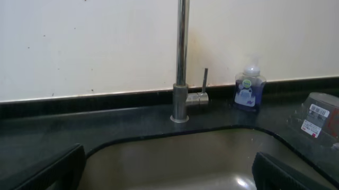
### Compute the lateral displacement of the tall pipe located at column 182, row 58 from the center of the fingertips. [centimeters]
2.6 centimeters to the right

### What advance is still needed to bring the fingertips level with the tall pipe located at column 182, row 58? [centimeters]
33.8 centimeters

